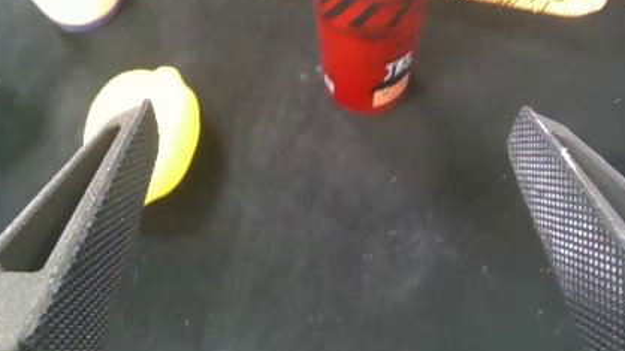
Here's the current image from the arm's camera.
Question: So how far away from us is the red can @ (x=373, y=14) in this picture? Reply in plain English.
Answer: 22 centimeters, roughly.

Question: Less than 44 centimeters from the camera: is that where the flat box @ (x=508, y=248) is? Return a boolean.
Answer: I can't find the flat box in this picture.

